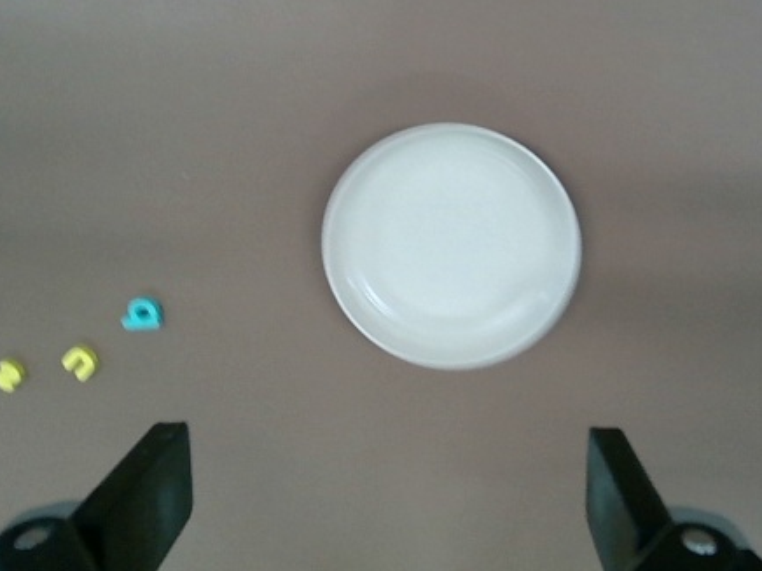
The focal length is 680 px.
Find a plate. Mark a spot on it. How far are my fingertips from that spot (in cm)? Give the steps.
Where the fingertips would meet: pixel (395, 442), depth ≈ 16.4 cm
Plate: pixel (453, 250), depth ≈ 54.7 cm
Ahead = object depth - fingertip depth = 54.7 - 16.4 = 38.3 cm
Right of the fingertips ≈ 2.2 cm
Down from the fingertips ≈ -1.6 cm
Straight-line distance = sqrt(ahead^2 + right^2 + down^2) = sqrt(38.3^2 + 2.2^2 + (-1.6)^2) = 38.4 cm
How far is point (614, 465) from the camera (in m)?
0.128
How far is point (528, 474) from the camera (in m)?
0.595
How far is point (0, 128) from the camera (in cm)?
54.7
